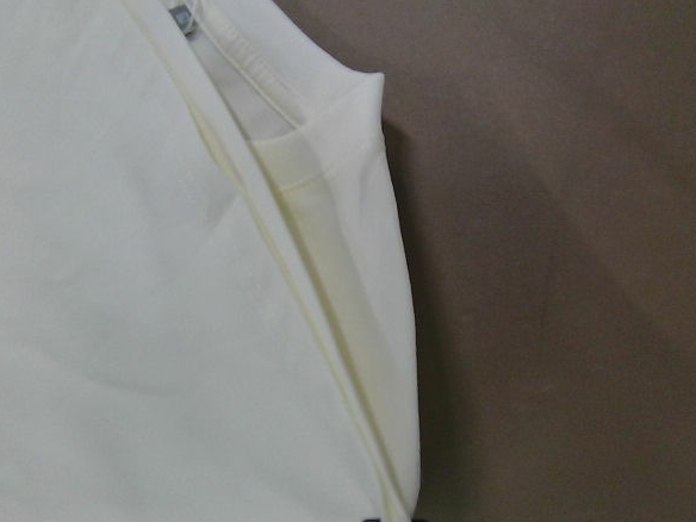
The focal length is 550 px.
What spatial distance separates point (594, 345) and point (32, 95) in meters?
0.259

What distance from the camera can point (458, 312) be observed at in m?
0.199

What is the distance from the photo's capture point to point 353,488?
186mm

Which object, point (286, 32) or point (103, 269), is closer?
point (286, 32)

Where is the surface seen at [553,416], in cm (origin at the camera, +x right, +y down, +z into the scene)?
(7.1, 5.4, 19.0)

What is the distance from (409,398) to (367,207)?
69 mm

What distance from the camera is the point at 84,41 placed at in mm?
243

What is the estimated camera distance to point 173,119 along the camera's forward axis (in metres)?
0.229

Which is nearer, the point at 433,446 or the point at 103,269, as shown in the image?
the point at 433,446

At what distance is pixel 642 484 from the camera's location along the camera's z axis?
0.182 m

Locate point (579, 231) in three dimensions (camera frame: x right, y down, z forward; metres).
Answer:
(0.078, -0.010, 0.186)

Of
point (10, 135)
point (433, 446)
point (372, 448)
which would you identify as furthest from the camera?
point (10, 135)

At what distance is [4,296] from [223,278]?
12.0 cm

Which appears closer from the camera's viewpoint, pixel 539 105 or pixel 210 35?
pixel 539 105

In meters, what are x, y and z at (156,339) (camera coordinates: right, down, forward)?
(-0.081, 0.033, 0.234)

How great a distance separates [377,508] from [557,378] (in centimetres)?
7.5

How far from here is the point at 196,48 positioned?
225 mm

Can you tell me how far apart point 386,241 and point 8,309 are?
189mm

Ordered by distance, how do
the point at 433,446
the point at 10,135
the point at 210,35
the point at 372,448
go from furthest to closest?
the point at 10,135
the point at 210,35
the point at 433,446
the point at 372,448

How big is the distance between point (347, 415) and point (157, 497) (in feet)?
0.342

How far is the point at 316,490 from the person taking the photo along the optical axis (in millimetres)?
199

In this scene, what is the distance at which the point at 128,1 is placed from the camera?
234mm

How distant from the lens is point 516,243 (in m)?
0.192
